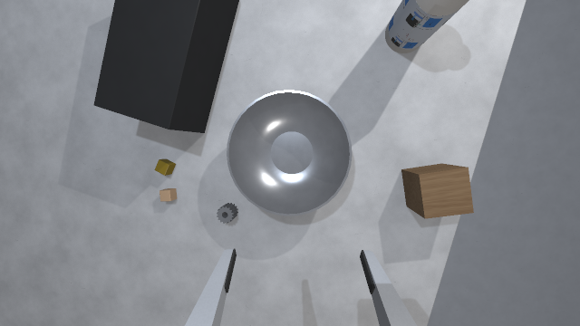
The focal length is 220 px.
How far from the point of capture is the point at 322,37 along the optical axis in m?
0.336

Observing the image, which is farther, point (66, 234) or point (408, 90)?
point (66, 234)

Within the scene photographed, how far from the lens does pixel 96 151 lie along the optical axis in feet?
1.288

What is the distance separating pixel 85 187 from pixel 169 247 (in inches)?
7.34

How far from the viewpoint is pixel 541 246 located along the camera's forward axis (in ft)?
3.153

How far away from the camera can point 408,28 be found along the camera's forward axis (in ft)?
0.881

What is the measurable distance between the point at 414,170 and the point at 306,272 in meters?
0.231

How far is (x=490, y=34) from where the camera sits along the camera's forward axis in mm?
312

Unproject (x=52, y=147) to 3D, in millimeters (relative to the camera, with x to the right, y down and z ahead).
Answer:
(-428, -29, 401)

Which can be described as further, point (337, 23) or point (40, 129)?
point (40, 129)

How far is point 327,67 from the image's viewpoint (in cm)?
33.9

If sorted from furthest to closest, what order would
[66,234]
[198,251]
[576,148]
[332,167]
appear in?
[576,148] → [66,234] → [198,251] → [332,167]

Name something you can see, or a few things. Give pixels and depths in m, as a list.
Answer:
- cube (438, 190): 0.281 m
- bowl (289, 153): 0.352 m
- box (165, 60): 0.270 m
- gear (224, 215): 0.358 m
- block (165, 167): 0.359 m

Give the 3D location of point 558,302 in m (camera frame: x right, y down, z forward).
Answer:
(1.171, 0.606, 0.972)

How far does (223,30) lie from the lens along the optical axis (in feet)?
1.072

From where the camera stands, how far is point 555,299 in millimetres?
972

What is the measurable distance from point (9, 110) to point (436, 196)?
71.8 centimetres

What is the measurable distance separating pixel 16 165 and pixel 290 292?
0.550m
